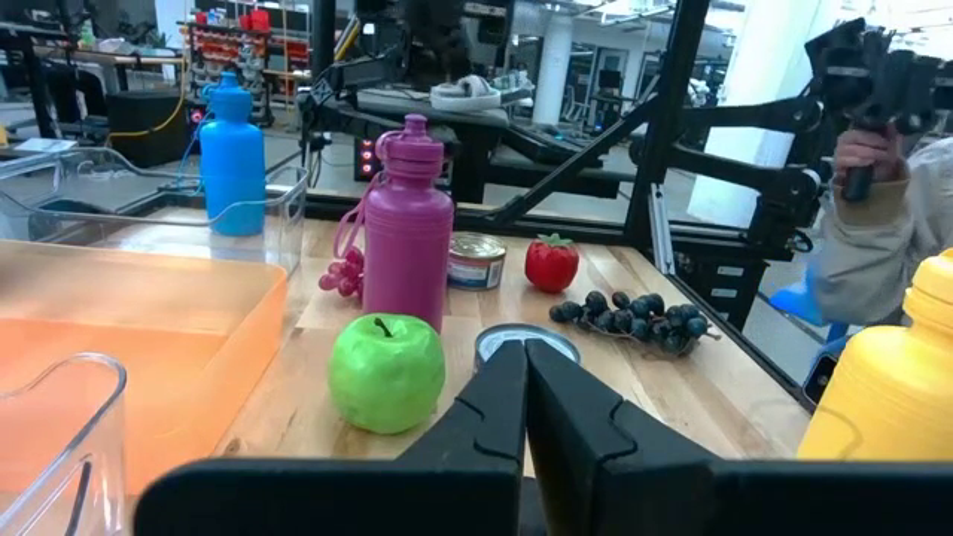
To make the glossy green apple's bounding box enclose the blue bottle at x=230, y=136 as well, do you extend it on the right or left side?
A: left B: right
=> A
If the camera image is displayed rotated a half-turn, which side, left or right, would the purple bottle at x=408, y=209 be on relative to the blue bottle at x=230, y=136?
A: right B: left
=> B
Compared with the blue bottle at x=230, y=136, does the glossy green apple need the focus ring turned more toward infinity?
A: yes B: no
=> B
Moving at the same steady speed straight from the camera, which could the gripper reach first, the blue bottle at x=230, y=136 or the glossy green apple?
A: the glossy green apple B: the blue bottle
=> A
